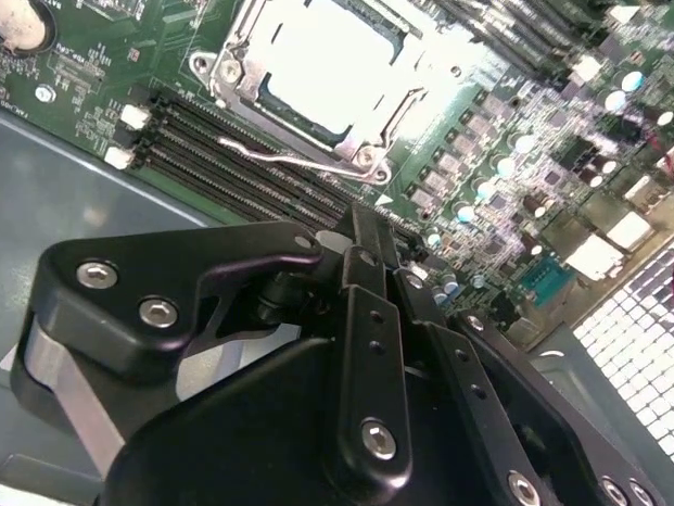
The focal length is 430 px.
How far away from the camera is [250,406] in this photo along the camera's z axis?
0.07 meters

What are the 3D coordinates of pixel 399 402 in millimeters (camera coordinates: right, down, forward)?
(11, 25, 72)

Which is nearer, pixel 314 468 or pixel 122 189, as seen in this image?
pixel 314 468

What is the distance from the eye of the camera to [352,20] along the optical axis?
0.17 metres

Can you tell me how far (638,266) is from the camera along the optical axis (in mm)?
198

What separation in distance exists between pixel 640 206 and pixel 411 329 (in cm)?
16.7

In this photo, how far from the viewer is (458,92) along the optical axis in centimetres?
19.3

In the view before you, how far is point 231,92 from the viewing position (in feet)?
0.61

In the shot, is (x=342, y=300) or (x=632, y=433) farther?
(x=632, y=433)

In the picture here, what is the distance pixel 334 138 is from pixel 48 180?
13.5 cm

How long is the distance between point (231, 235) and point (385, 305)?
3.9 centimetres

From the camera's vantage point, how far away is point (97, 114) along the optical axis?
7.54 inches

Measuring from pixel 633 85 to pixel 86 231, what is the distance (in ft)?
0.85

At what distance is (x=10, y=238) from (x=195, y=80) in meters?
0.13

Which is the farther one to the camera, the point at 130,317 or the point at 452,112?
the point at 452,112

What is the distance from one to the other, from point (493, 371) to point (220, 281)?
0.07m

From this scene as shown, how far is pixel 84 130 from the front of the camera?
19.5 centimetres

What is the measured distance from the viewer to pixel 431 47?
18.1 centimetres

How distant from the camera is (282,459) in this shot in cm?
6.1

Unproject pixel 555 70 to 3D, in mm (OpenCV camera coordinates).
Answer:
(92, -77, 180)

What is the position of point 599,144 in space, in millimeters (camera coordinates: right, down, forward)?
(126, -52, 205)

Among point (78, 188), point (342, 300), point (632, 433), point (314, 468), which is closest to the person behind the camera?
point (314, 468)

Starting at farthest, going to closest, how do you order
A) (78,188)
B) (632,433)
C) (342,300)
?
(78,188) → (632,433) → (342,300)
